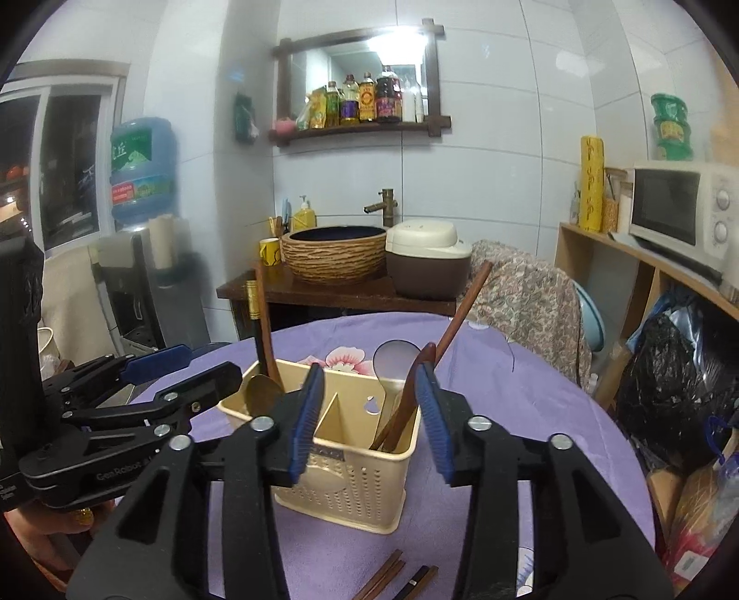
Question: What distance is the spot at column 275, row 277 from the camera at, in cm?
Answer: 97.8cm

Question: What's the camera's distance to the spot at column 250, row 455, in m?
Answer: 0.064m

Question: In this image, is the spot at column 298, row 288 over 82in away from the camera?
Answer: no

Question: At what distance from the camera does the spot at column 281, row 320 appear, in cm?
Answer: 109.8cm

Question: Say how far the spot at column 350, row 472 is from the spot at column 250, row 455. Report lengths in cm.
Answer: 12.2cm

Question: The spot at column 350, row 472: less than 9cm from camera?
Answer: no

